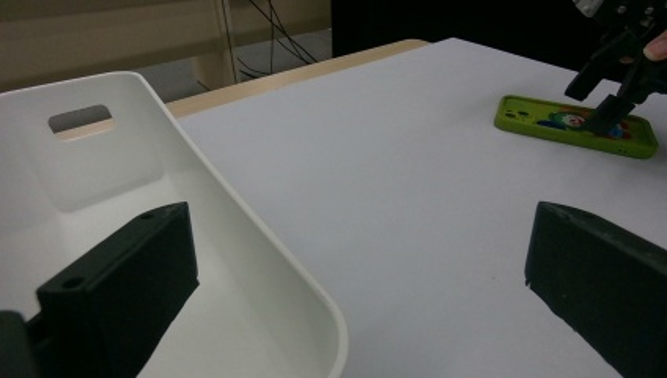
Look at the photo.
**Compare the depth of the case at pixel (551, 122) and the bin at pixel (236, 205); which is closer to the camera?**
the bin

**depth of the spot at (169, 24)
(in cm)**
148.0cm

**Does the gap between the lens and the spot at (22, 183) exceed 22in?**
no

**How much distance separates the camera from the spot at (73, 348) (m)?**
0.056m

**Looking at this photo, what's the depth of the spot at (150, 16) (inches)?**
56.0in

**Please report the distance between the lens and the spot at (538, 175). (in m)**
0.319m

